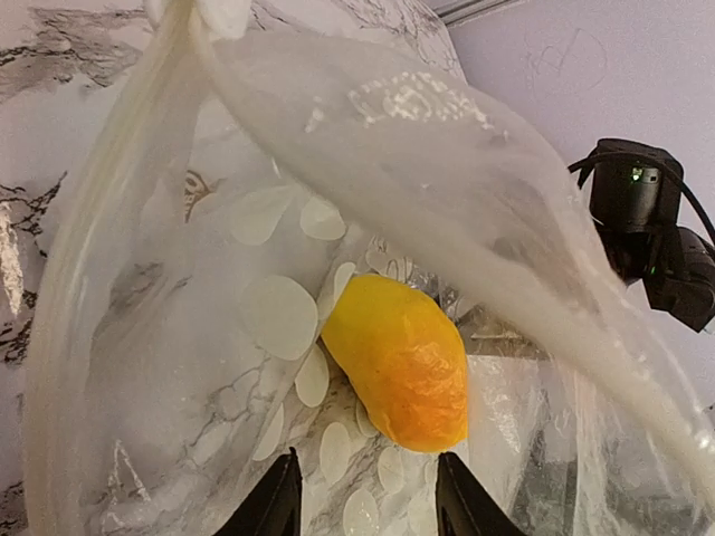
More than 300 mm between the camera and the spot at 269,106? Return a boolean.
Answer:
false
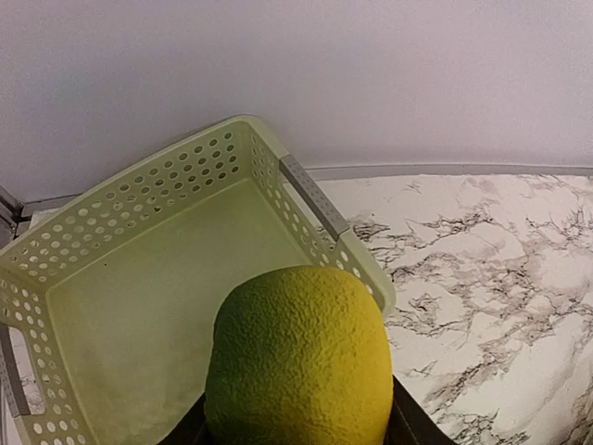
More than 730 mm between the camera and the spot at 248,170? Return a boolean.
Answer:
false
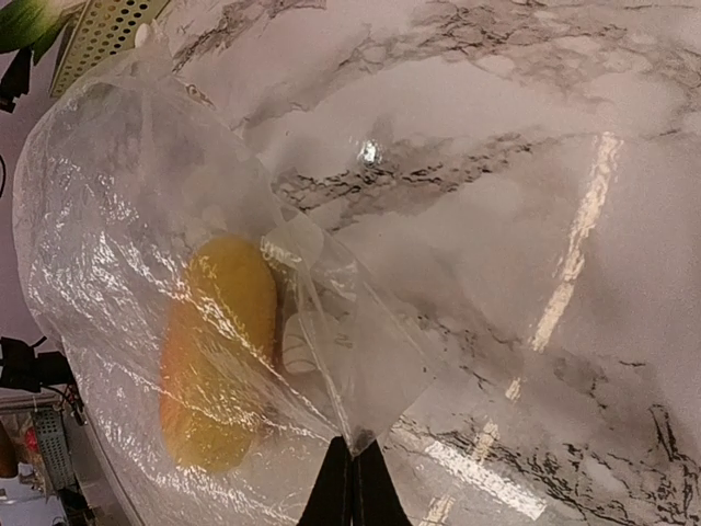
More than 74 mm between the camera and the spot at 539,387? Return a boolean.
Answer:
true
